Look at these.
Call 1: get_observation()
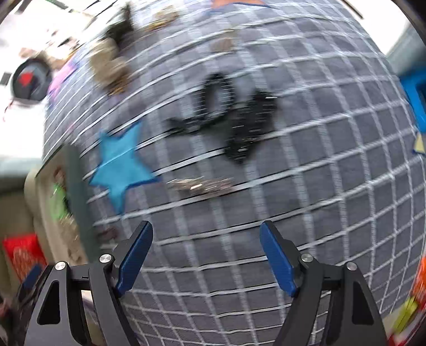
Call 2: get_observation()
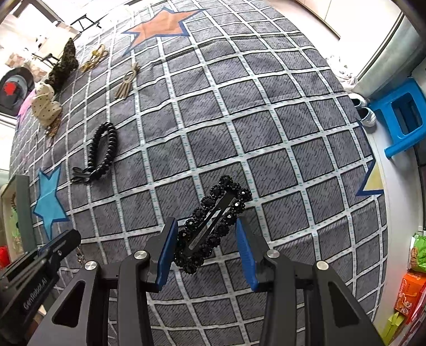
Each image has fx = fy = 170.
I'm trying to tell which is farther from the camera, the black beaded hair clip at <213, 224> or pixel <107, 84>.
pixel <107, 84>
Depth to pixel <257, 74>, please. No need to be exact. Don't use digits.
one hundred fifty-nine millimetres
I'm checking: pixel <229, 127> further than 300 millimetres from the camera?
nope
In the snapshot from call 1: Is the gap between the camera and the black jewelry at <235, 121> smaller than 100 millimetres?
nope
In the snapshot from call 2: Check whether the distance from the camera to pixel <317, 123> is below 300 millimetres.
yep
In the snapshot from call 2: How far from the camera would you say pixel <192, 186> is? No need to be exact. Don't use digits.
one hundred forty-nine millimetres
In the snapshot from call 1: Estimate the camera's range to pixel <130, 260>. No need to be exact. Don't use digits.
sixty-nine millimetres
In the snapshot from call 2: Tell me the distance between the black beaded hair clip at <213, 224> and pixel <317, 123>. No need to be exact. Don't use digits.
one hundred thirty-seven millimetres
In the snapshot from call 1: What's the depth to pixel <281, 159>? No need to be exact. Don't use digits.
one hundred fifty-seven millimetres
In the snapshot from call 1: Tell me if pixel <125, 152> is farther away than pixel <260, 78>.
yep
